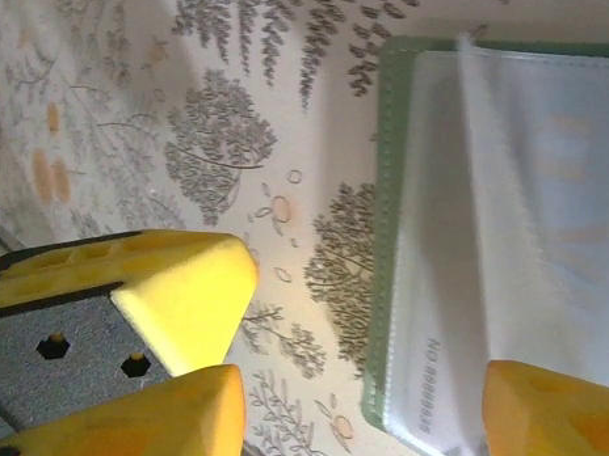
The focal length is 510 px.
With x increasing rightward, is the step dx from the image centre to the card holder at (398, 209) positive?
yes
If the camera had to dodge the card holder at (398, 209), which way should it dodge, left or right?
left
